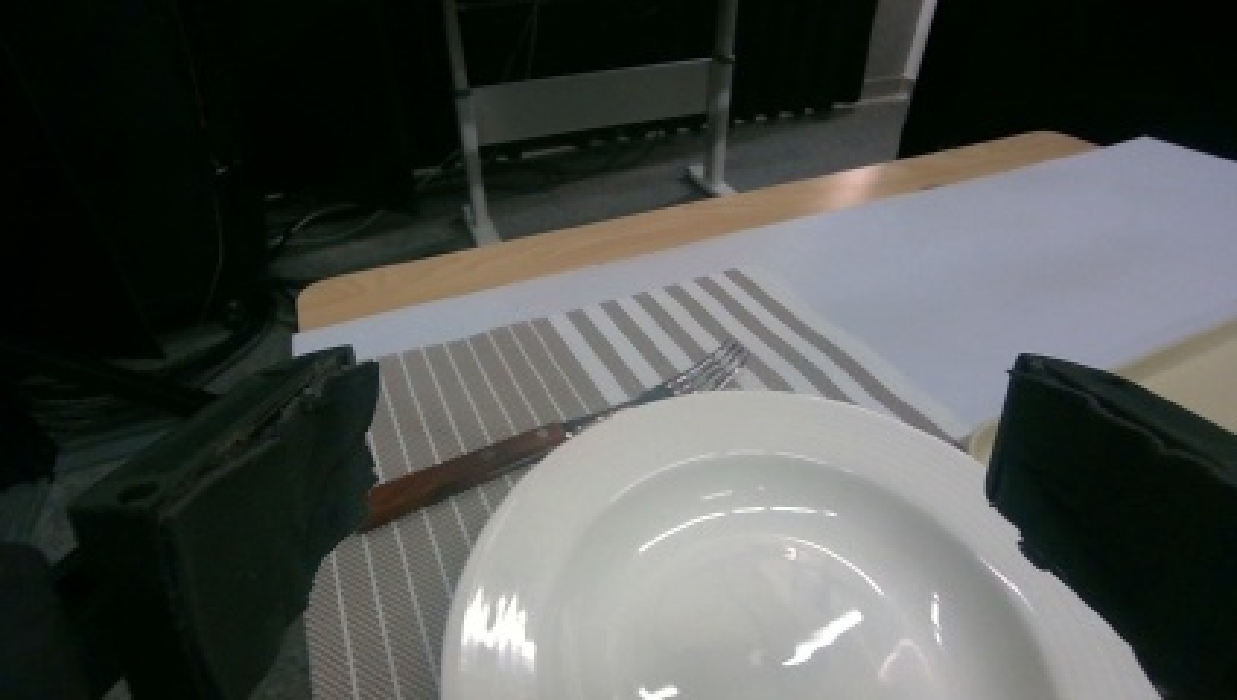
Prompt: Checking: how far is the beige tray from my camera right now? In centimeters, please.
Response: The camera is 33.7 cm from the beige tray.

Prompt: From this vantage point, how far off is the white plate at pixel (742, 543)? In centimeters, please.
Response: About 24.6 cm.

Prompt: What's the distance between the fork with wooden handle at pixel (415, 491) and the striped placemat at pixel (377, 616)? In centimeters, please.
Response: 5.2 cm or so.

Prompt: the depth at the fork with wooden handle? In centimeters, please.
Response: 26.8 cm or so.

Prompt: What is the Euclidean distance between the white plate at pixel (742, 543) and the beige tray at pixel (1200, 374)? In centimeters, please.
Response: approx 28.6 cm

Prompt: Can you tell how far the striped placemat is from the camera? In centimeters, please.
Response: Somewhere near 23.4 cm.

